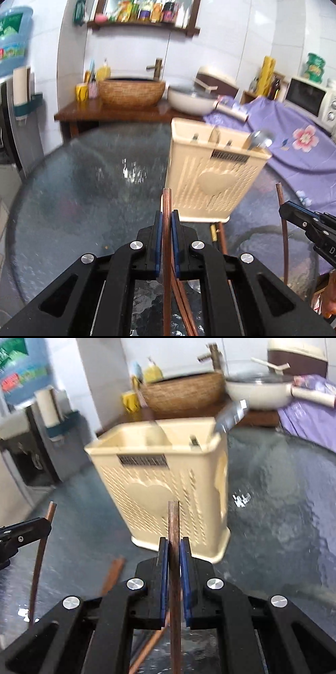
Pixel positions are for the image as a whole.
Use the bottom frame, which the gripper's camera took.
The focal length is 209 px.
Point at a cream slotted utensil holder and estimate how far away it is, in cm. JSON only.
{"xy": [166, 487], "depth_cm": 19.4}
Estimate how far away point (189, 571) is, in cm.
8.6
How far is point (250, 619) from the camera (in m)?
0.05
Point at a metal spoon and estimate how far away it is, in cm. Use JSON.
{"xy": [231, 415], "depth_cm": 16.6}
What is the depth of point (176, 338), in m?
0.94
